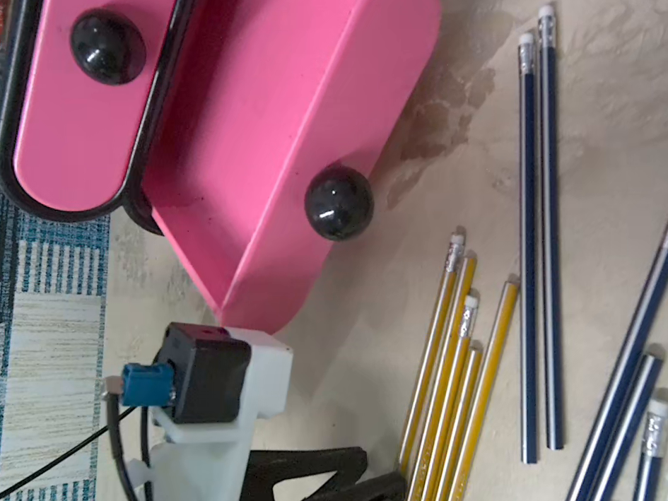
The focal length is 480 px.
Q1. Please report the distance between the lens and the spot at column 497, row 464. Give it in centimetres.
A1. 22.4 cm

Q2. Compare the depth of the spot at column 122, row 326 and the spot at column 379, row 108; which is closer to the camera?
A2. the spot at column 379, row 108

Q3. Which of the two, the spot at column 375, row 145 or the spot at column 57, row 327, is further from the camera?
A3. the spot at column 57, row 327

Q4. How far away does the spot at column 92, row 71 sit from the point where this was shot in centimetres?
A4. 23.0 cm

